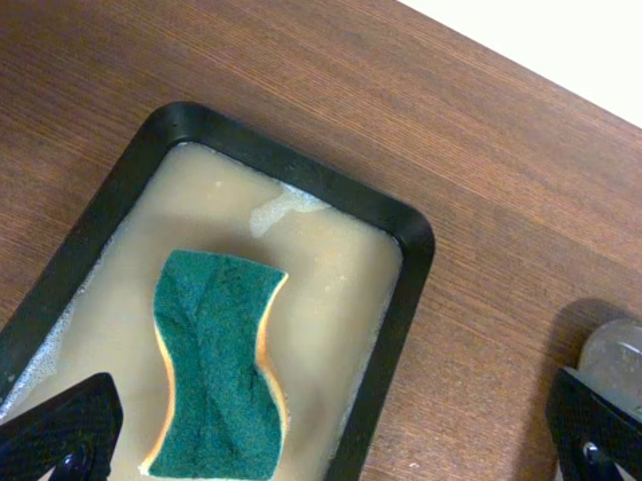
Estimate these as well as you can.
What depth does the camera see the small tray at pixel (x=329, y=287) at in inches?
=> 11.2 inches
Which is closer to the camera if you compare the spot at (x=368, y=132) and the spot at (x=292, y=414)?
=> the spot at (x=292, y=414)
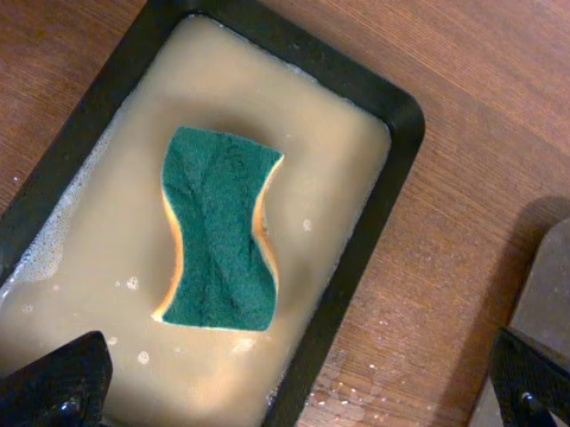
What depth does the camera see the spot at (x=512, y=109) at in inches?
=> 12.6 inches
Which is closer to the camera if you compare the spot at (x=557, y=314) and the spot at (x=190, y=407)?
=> the spot at (x=190, y=407)
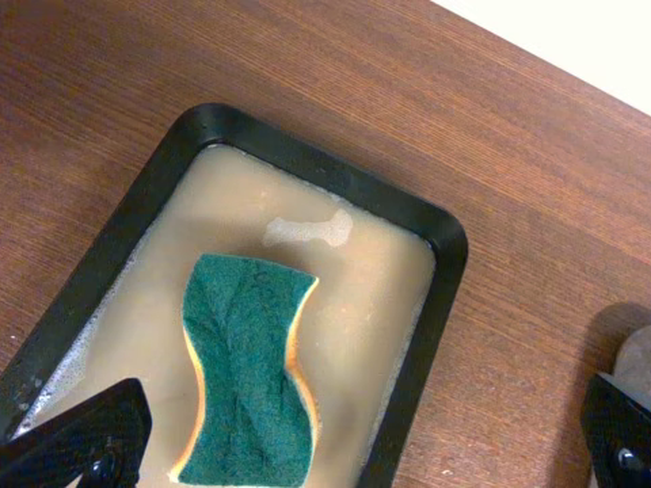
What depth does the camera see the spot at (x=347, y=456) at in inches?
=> 9.9 inches
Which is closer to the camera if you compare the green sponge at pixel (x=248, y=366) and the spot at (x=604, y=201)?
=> the green sponge at pixel (x=248, y=366)
